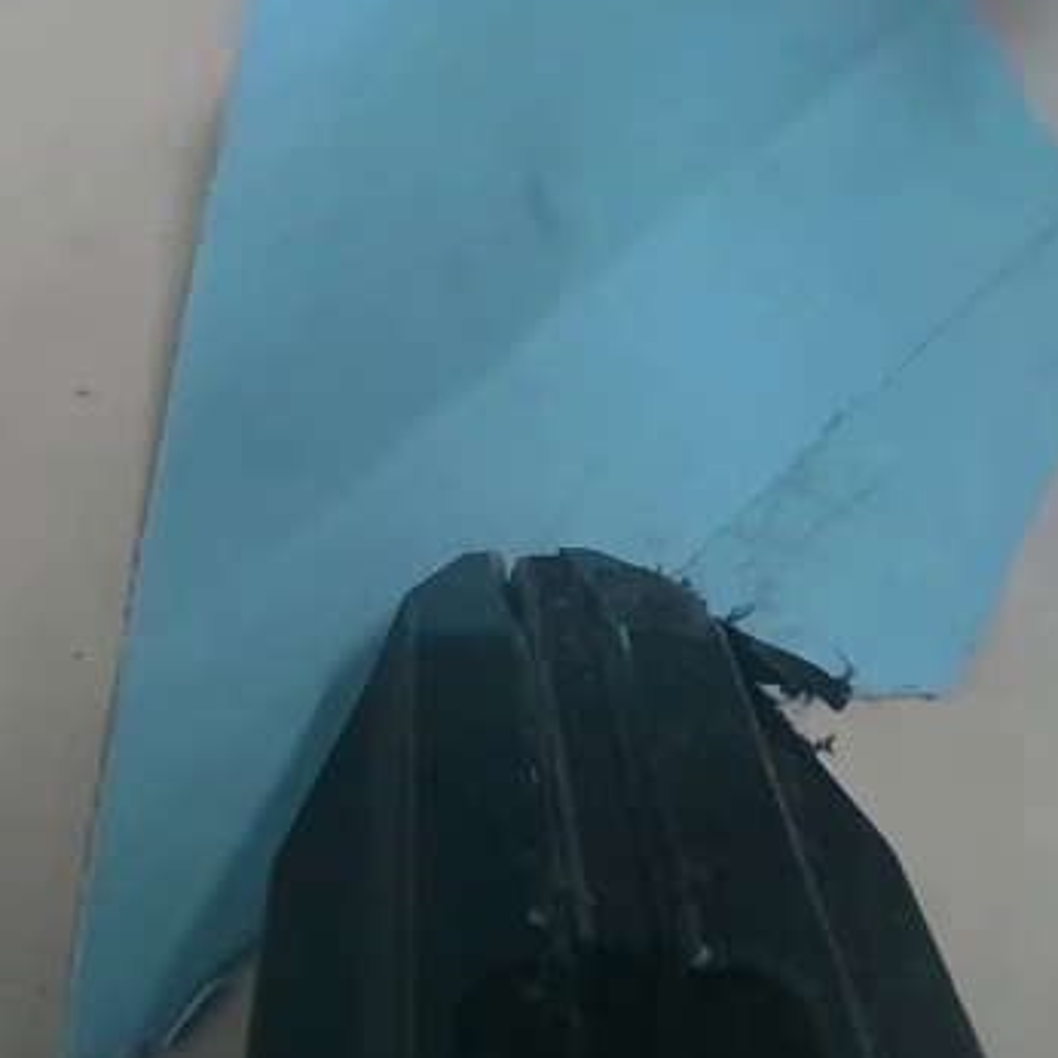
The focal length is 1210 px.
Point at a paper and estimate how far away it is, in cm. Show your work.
Location: (677, 246)
Edge pixels: (176, 382), (1017, 541)
Apparent size = √((1017 − 176)² + (541 − 382)²) = 856 px
True size ≈ 7.9 cm
Distance from the camera = focal length × true size ÷ apparent size = 1210 × 7.9 ÷ 856 = 11.2 cm
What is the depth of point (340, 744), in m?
0.072
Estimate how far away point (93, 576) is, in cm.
9.4
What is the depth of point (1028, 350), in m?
0.125
